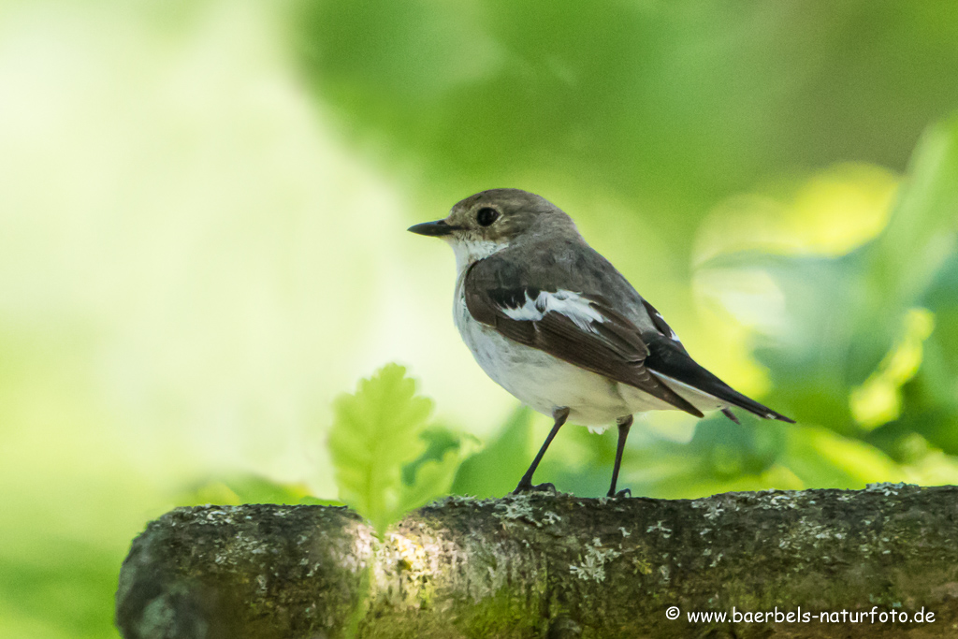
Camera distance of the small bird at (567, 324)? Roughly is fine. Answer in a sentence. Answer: It's about 0.32 m away.
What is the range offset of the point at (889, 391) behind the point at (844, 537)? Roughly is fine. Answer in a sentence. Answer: Depth difference is 0.08 m.
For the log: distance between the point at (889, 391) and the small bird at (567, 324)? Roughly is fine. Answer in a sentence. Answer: I'd say 0.09 m.
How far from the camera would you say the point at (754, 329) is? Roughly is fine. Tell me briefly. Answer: Roughly 0.35 m.
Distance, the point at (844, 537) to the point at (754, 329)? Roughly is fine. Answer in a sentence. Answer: The distance is about 0.11 m.
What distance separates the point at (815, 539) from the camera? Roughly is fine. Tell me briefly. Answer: 0.25 m, roughly.
